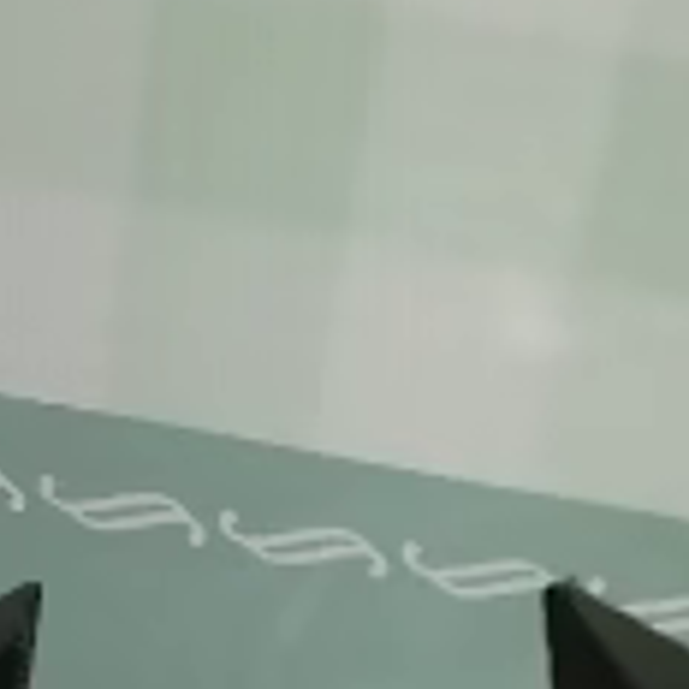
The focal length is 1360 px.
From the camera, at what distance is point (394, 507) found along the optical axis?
26.2 centimetres

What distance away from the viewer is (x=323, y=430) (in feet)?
0.842

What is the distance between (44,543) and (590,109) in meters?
0.133

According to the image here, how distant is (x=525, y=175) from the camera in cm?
23.7

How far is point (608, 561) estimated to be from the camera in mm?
263

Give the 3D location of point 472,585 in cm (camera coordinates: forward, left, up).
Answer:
(26.7, -2.5, -4.7)

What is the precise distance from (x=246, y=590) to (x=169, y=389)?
45mm

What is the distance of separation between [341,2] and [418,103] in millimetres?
21

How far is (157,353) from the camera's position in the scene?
9.98 inches

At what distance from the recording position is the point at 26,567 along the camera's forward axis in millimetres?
270

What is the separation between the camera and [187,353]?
0.831ft

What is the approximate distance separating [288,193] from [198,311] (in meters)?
0.028

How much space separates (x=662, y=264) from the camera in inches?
9.48

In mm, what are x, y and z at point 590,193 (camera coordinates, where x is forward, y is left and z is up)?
(237, -42, 26)

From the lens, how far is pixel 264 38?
0.762ft

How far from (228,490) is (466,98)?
3.45 inches

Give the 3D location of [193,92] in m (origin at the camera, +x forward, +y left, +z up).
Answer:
(0.236, 0.026, 0.044)

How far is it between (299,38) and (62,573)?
116 mm
